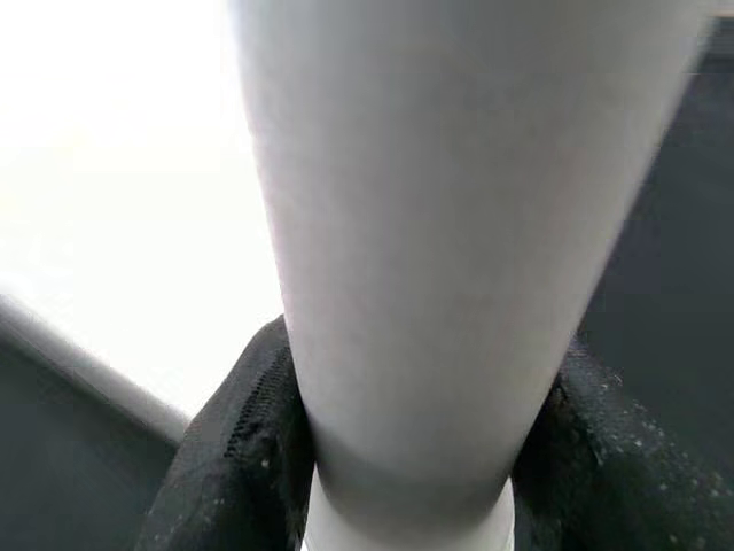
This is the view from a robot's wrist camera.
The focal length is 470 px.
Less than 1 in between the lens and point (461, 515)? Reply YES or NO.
NO.
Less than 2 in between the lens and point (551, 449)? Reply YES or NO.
NO.
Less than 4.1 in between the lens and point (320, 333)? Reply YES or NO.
YES.
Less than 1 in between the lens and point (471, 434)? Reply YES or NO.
NO.
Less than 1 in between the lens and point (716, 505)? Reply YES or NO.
NO.
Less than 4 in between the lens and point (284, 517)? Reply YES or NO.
YES.
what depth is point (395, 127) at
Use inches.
Approximately 1.8 in.
